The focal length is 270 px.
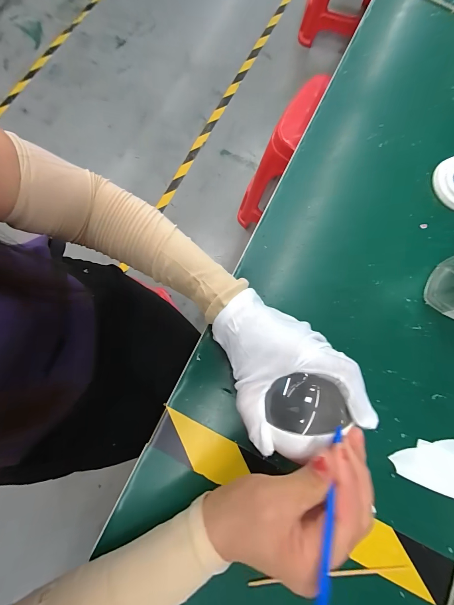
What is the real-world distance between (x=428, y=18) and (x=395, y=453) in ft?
1.921

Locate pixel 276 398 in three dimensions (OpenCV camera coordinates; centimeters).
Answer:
(4.9, 9.4, 27.7)

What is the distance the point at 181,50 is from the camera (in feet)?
4.158

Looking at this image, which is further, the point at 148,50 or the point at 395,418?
the point at 148,50

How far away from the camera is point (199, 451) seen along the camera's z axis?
0.903 feet

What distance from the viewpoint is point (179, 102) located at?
126.2 centimetres

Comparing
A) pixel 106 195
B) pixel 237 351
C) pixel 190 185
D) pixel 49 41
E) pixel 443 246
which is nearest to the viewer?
pixel 237 351

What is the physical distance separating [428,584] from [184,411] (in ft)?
0.866

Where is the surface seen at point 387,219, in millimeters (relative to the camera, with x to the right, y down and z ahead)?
(190, -101, 320)

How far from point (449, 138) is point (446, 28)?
0.648 ft

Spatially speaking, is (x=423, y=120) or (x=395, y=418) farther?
(x=423, y=120)

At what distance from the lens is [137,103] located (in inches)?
50.01

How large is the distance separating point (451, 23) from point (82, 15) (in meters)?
1.874

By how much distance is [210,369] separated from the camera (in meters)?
0.280

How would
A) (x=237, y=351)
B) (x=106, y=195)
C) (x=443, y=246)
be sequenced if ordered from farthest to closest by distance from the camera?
1. (x=443, y=246)
2. (x=106, y=195)
3. (x=237, y=351)

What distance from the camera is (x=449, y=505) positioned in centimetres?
26.6

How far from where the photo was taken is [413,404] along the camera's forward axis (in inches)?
11.14

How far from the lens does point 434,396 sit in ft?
0.939

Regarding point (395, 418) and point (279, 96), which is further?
point (279, 96)

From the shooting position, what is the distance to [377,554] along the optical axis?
258 millimetres

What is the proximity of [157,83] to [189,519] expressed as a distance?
5.376ft

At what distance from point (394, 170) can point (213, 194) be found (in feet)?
3.156

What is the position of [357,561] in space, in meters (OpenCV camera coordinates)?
(0.116, 0.231, 0.257)
